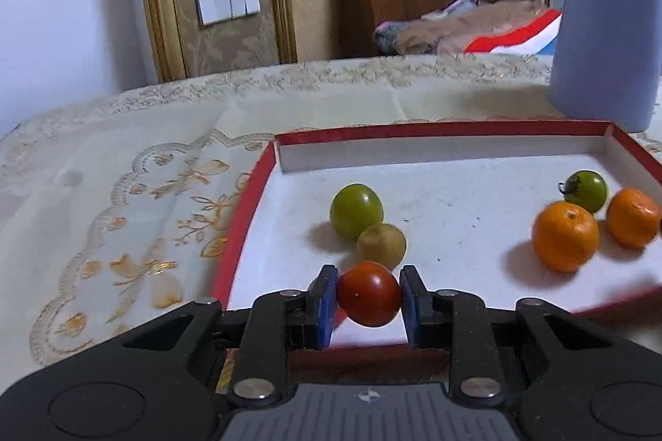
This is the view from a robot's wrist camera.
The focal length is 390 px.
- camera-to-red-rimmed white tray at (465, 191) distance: 11 in
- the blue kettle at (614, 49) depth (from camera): 14 in
